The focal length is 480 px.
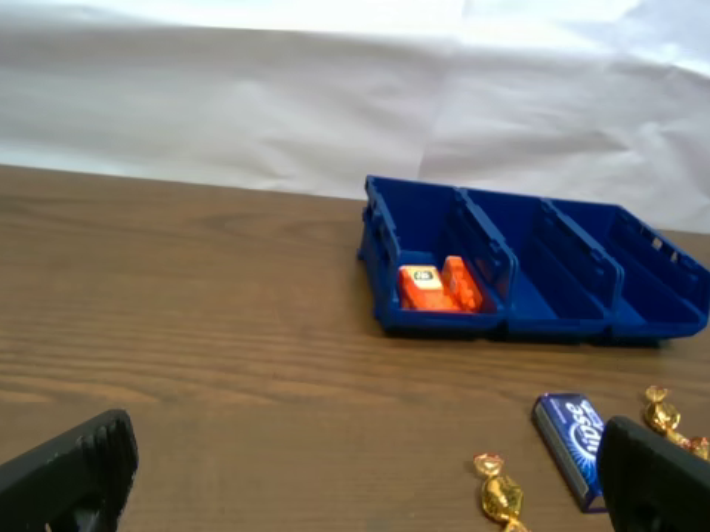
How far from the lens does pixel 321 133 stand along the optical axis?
1.895ft

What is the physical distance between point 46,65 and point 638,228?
647 mm

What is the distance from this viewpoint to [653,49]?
57.3 centimetres

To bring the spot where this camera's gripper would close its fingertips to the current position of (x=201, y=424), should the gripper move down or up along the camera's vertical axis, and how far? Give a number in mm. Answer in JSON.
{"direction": "down", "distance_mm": 62}

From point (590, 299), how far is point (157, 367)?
1.178 ft

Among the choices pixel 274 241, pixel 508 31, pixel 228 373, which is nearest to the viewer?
pixel 228 373

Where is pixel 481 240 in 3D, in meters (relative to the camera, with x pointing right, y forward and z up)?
(0.112, 0.425, 0.023)

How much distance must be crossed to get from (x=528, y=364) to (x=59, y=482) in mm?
379

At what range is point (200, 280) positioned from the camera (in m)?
0.424

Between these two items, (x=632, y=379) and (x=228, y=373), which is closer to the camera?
(x=228, y=373)

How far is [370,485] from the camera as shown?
11.01 inches

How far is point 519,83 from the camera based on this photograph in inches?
22.56

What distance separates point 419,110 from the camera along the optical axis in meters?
0.575

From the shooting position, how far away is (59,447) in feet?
0.263

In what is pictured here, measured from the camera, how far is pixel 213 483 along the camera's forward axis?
264 mm

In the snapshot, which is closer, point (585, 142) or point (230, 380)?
point (230, 380)

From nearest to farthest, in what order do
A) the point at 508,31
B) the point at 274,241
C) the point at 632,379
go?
the point at 632,379 < the point at 274,241 < the point at 508,31

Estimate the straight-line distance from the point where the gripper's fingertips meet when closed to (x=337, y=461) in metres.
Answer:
0.210

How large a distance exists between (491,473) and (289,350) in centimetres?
16.5

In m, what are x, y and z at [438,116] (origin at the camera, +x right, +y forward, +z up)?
(0.102, 0.582, 0.182)

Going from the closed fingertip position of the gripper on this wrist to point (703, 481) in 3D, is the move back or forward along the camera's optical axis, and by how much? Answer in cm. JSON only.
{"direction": "back", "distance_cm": 3.0}

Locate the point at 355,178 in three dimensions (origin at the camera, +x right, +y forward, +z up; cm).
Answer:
(0.1, 61.4, 11.2)

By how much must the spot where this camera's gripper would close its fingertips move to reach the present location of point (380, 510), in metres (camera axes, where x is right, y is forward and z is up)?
(0.014, 0.171, -0.101)

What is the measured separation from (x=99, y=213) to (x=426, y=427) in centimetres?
39.1

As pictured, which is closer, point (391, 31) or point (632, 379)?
point (632, 379)

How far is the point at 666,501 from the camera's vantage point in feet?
0.229

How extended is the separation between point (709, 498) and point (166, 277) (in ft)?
1.363
